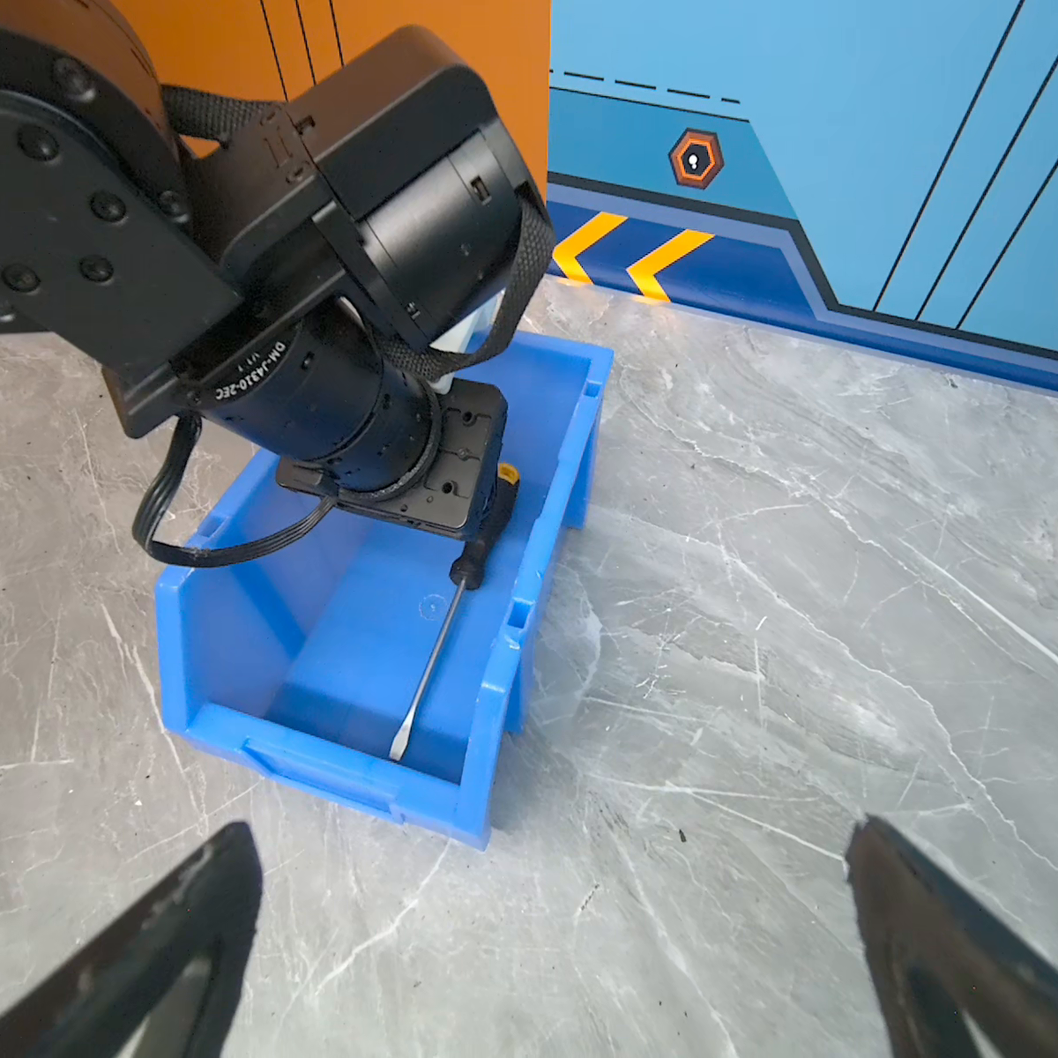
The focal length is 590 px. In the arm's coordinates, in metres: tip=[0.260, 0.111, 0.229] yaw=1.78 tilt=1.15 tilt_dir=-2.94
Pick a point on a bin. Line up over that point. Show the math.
Bin: at (324, 773)
Where the gripper would land: (540, 964)
Offset right in the image ≈ -0.095 m
Offset up in the image ≈ 0.060 m
Image right, in the arm's axes = (cos(yaw), sin(yaw)) = (cos(1.78), sin(1.78)) = (-0.208, 0.978)
Image up, in the arm's axes = (-sin(yaw), cos(yaw)) = (-0.978, -0.208)
Move = offset right · image right + offset up · image up = -0.095 · (-0.208, 0.978) + 0.060 · (-0.978, -0.208) = (-0.039, -0.105) m
Goal = tip + move = (0.260, 0.111) + (-0.039, -0.105) = (0.221, 0.006) m
Length of the move = √((-0.039)² + (-0.105)²) = 0.112 m
Lined up before the move (within 0.02 m)? 0.112 ≥ 0.02, so no
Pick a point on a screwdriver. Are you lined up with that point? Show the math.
Screwdriver: at (427, 667)
Where the gripper would land: (540, 964)
Offset right in the image ≈ -0.067 m
Offset up in the image ≈ 0.130 m
Image right, in the arm's axes = (cos(yaw), sin(yaw)) = (cos(1.78), sin(1.78)) = (-0.208, 0.978)
Image up, in the arm's axes = (-sin(yaw), cos(yaw)) = (-0.978, -0.208)
Move = offset right · image right + offset up · image up = -0.067 · (-0.208, 0.978) + 0.130 · (-0.978, -0.208) = (-0.113, -0.093) m
Goal = tip + move = (0.260, 0.111) + (-0.113, -0.093) = (0.147, 0.018) m
Length of the move = √((-0.113)² + (-0.093)²) = 0.146 m
Lined up (within 0.02 m)? 0.146 ≥ 0.02, so no
